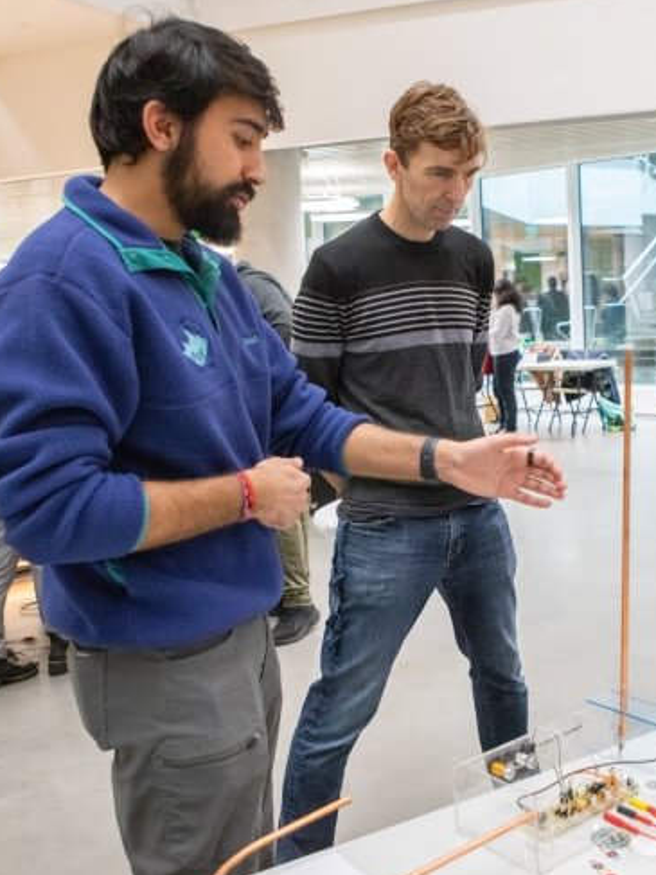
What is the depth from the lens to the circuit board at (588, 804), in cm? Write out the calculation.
Edge pixels: (533, 825), (632, 780)
Actual size across the line of sight: about 13.5 cm
Size in pixels = sqrt((632 - 533)^2 + (825 - 780)^2) = 109 px
Focal length: about 930 px
Distance = focal length * actual size / size in pixels = 930 * 13.5 / 109 = 115.2 cm
